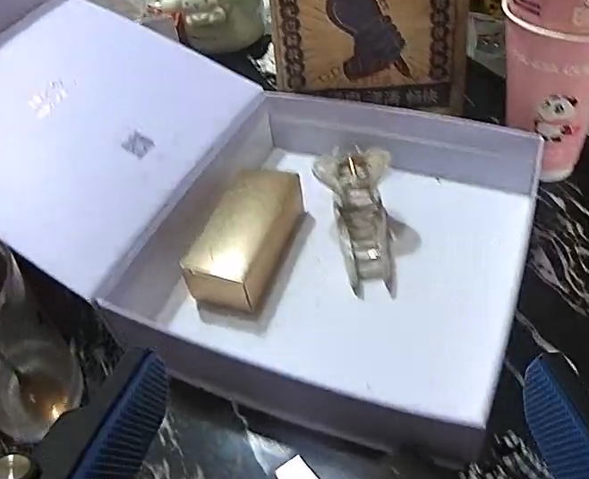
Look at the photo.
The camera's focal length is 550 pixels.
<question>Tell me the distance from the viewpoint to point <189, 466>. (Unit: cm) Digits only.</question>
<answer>28.8</answer>
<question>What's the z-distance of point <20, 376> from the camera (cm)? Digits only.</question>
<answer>26.9</answer>
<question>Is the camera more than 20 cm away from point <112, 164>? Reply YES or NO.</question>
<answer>YES.</answer>
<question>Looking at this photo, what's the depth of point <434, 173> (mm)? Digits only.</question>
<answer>409</answer>
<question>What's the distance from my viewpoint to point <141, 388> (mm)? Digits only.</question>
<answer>105</answer>
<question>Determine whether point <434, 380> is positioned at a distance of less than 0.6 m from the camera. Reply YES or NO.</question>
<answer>YES.</answer>
